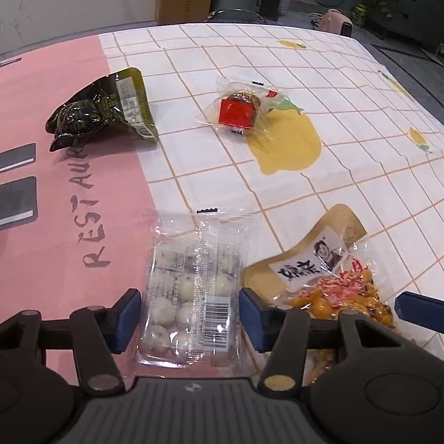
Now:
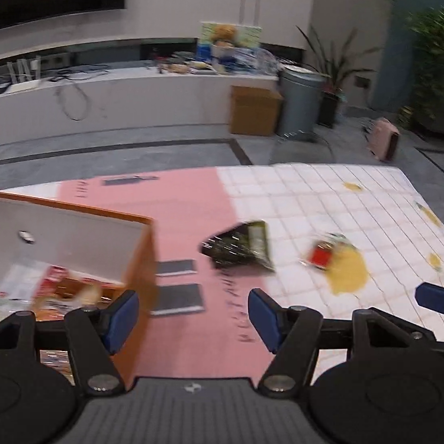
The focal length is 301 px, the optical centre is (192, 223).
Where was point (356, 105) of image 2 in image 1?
[303, 0]
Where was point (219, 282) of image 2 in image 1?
[65, 169]
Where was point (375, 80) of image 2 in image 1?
out of view
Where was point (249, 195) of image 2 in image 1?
[136, 54]
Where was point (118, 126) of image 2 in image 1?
[33, 41]
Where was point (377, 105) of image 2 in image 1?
[327, 2]
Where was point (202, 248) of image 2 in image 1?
[49, 125]
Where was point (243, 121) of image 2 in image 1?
[170, 14]
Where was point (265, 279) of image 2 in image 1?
[142, 156]
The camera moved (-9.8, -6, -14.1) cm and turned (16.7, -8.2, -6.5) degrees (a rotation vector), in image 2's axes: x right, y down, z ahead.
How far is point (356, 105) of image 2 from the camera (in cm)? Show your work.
In image 1: (303, 0)
Lens distortion: too large to triangulate
Depth by eye ≈ 207.4 cm
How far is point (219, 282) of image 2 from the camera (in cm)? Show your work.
In image 1: (65, 169)
Lens distortion: too large to triangulate
Depth by eye ≈ 37.1 cm
